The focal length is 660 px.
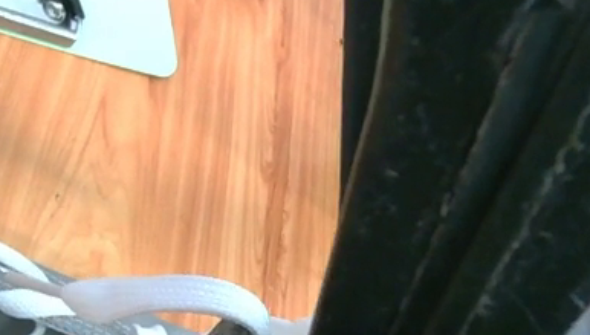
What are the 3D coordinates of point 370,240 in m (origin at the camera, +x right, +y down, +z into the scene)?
(0.007, 0.007, 0.060)

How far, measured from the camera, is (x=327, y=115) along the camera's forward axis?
1.602 ft

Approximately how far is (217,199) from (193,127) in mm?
42

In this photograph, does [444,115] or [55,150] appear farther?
[55,150]

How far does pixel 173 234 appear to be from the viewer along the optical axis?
0.330 meters

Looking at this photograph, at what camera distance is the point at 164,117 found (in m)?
0.357

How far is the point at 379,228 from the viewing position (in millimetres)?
59

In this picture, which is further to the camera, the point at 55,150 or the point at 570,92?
the point at 55,150

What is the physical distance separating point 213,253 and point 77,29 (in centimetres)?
12.7

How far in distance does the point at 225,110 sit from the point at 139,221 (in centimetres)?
10.6

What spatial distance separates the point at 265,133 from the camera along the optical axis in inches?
16.53

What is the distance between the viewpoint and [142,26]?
368mm

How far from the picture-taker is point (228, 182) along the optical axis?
0.377m

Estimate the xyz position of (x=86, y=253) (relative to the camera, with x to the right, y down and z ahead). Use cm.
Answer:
(-9.1, 3.8, 28.7)

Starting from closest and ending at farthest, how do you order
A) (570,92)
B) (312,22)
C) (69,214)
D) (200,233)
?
(570,92) → (69,214) → (200,233) → (312,22)

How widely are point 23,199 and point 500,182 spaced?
257mm

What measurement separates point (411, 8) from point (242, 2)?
1.383ft

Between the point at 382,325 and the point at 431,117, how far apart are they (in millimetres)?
22

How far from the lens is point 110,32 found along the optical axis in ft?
1.141

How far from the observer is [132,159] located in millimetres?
329

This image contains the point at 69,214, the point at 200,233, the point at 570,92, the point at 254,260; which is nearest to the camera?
the point at 570,92

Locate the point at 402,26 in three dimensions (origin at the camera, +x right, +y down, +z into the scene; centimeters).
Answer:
(0.8, -1.0, 5.1)
